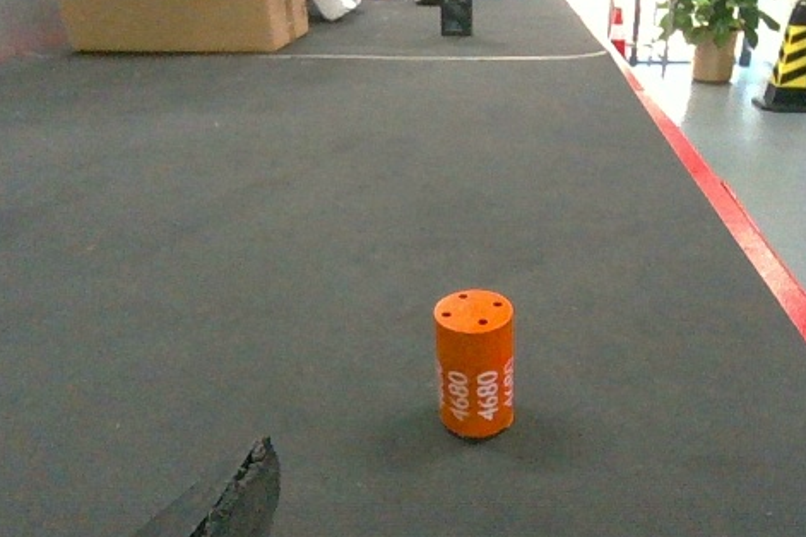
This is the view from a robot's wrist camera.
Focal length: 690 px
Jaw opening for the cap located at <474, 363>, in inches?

1.7 in

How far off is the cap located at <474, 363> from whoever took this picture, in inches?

14.8 in

